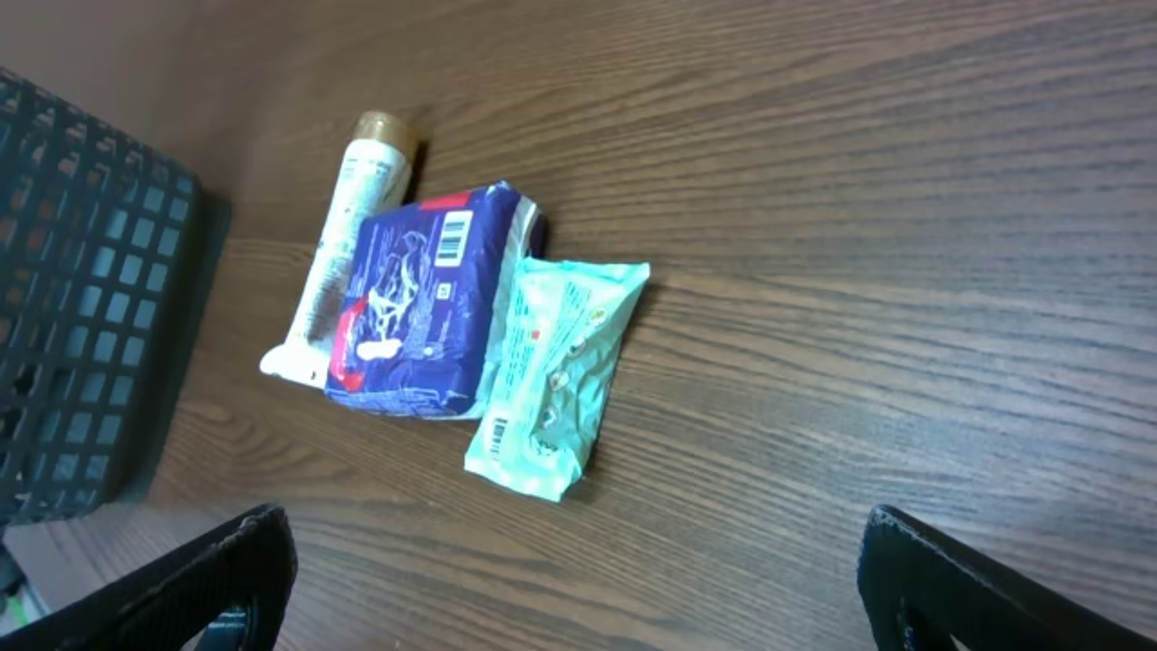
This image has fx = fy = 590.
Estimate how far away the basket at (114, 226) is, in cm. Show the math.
True size ≈ 34.2 cm
Opposite edges: (113, 129), (113, 500)
Size in pixels = 500 − 129 = 371 px
Distance = focal length × true size ÷ size in pixels = 590 × 34.2 ÷ 371 = 54.4 cm
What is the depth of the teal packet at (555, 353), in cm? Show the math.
True size ≈ 12.2 cm
Opposite edges: (512, 489), (584, 264)
Size in pixels = √((584 − 512)² + (489 − 264)²) = 236 px
Distance = focal length × true size ÷ size in pixels = 590 × 12.2 ÷ 236 = 30.5 cm
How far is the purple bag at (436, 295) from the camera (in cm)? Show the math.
True size ≈ 12.8 cm
Opposite edges: (408, 415), (461, 194)
Size in pixels = √((461 − 408)² + (415 − 194)²) = 227 px
Distance = focal length × true size ÷ size in pixels = 590 × 12.8 ÷ 227 = 33.3 cm
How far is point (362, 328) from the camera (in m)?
0.35
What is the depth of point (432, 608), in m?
0.34
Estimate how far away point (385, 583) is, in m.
0.36
